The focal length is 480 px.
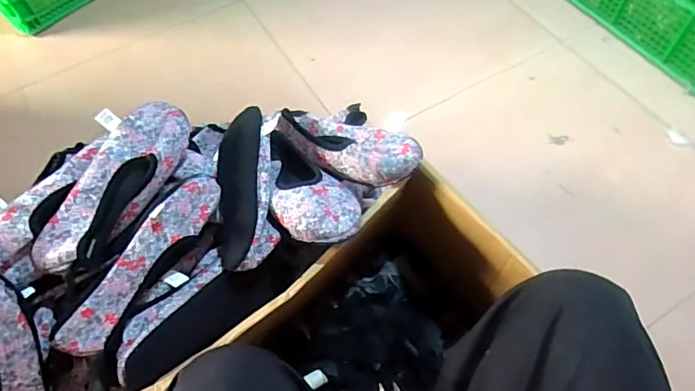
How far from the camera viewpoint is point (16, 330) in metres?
0.55

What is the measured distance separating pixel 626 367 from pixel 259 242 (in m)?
0.41

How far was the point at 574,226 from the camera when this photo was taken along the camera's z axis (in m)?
1.01

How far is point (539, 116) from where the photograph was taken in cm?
109.5

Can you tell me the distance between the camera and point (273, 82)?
3.825 feet

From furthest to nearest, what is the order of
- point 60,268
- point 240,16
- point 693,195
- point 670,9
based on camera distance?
1. point 240,16
2. point 670,9
3. point 693,195
4. point 60,268

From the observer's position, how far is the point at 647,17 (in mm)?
1178

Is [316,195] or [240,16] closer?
[316,195]

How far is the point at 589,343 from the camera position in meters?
0.43

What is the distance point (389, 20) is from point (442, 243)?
663mm

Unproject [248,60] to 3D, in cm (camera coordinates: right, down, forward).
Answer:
(-24.4, -33.5, 120.1)

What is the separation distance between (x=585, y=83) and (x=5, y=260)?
1167mm

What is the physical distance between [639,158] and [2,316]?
3.802ft

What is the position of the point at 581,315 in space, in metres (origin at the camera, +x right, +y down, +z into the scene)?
(0.212, 0.109, 0.440)

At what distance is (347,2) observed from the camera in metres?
1.28

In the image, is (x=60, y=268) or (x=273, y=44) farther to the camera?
(x=273, y=44)

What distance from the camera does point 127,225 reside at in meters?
0.63

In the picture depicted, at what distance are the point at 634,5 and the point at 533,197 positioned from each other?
1.903ft

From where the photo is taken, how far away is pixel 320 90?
1153 millimetres

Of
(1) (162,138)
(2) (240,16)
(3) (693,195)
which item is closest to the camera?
(1) (162,138)

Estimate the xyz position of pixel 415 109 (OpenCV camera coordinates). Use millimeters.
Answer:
(160, -203, 1140)

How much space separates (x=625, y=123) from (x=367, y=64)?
0.60m
